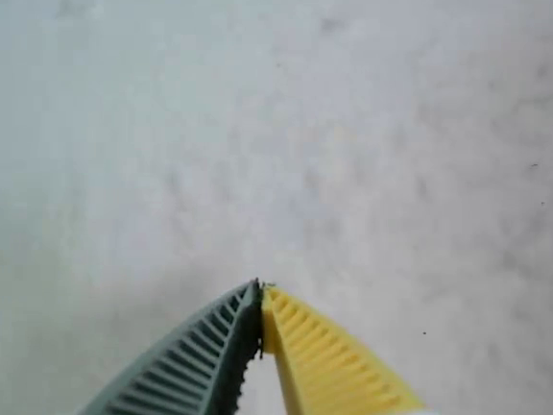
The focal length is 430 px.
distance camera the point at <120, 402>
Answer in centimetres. Roughly 8.1 cm.
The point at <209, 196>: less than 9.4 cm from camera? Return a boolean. False
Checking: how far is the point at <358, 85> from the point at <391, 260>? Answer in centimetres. Roughly 8.2 cm.
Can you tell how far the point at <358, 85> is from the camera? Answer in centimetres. Roughly 19.4 cm.
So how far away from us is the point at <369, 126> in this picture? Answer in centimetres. Roughly 18.6 cm.
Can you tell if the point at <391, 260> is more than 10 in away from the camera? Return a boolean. False
